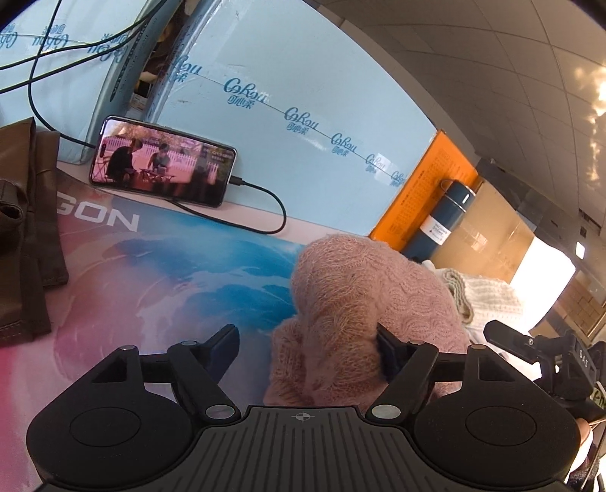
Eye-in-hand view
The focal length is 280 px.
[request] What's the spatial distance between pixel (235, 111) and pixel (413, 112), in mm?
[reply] roughly 310 mm
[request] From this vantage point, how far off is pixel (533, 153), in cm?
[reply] 298.6 cm.
